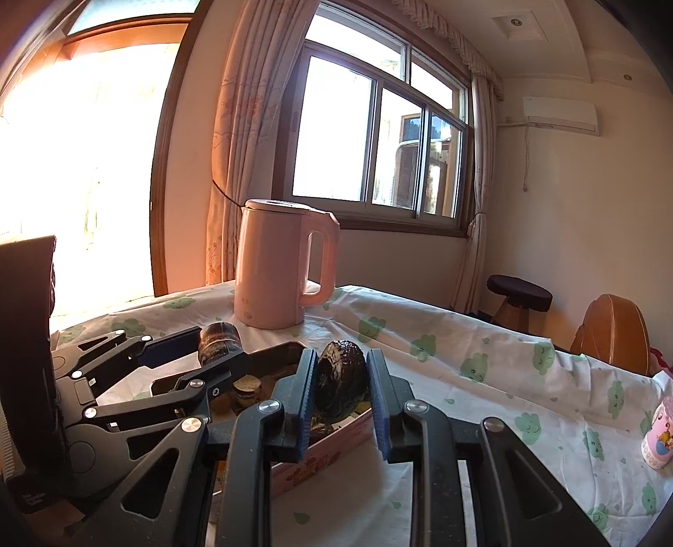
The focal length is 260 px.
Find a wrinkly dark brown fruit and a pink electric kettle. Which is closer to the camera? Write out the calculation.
Wrinkly dark brown fruit: at (342, 388), depth: about 10.5 cm
Pink electric kettle: at (272, 297), depth: about 43.3 cm
Comparison: 10.5 < 43.3
Closer to the camera: wrinkly dark brown fruit
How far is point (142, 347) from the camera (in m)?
0.13
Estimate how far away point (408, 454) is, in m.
0.06
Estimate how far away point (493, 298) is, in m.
2.14
